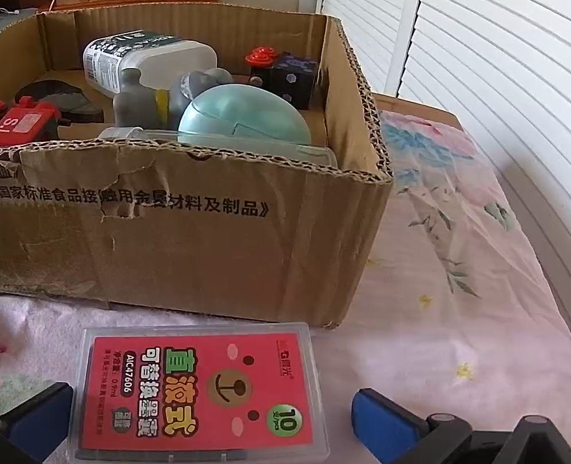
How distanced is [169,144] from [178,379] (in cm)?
7.8

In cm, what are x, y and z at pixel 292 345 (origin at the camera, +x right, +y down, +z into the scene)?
(0.3, 4.1, 15.2)

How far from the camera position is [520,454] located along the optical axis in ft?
0.22

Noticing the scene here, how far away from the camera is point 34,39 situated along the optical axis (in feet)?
0.95

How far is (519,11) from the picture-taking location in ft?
1.23

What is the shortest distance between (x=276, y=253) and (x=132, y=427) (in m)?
0.07

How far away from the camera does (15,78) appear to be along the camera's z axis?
0.901ft

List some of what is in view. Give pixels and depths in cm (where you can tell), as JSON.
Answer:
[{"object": "clear ink-cartridge case", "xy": [199, 397]}, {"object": "red toy", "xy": [19, 126], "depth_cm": 18.7}, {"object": "white bottle", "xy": [145, 57], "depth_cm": 23.2}]

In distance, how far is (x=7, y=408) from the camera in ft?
0.41

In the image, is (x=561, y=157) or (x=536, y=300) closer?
(x=536, y=300)

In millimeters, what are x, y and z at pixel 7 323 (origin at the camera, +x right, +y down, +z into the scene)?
(-117, 36, 150)

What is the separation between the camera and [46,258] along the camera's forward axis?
0.14m

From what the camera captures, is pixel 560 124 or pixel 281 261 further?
pixel 560 124

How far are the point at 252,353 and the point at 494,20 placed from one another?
0.49 metres

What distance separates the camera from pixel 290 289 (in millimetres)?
149

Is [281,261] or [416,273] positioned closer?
[281,261]

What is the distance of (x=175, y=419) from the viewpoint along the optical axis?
0.13m

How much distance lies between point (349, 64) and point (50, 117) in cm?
15.8
